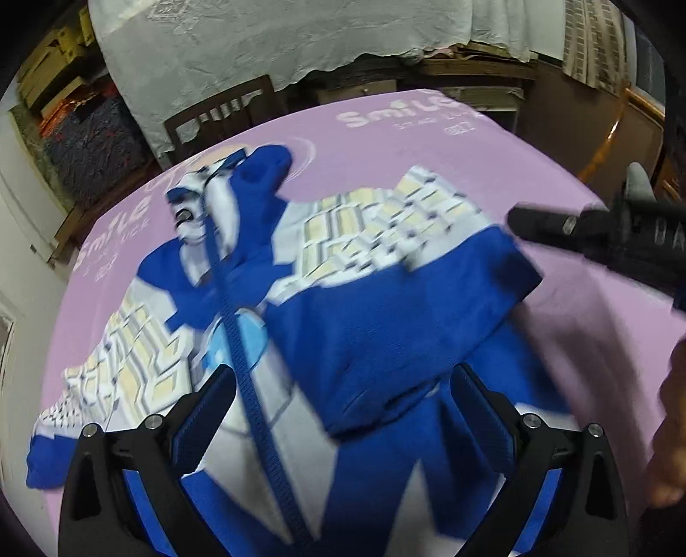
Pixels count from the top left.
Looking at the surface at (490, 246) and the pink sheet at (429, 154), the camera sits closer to the surface at (490, 246).
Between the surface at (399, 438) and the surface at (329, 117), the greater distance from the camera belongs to the surface at (329, 117).
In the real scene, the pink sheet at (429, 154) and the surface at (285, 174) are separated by 0.190 m, point to point.
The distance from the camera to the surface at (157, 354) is 0.184 m.
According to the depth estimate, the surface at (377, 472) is 0.120 m from the camera.
